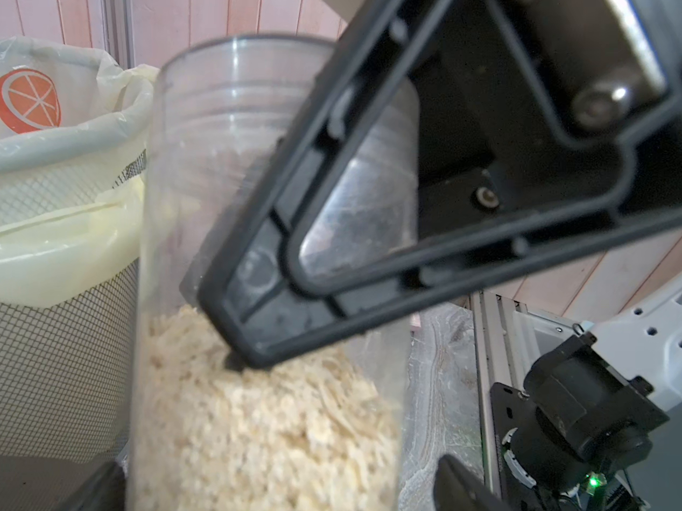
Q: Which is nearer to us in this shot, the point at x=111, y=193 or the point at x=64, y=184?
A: the point at x=64, y=184
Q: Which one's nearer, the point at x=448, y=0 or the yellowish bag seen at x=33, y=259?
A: the point at x=448, y=0
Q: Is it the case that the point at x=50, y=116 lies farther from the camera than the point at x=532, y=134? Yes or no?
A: yes
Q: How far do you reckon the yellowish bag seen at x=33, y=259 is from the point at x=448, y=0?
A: about 16.8 centimetres
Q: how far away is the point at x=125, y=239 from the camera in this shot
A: about 16.6 centimetres
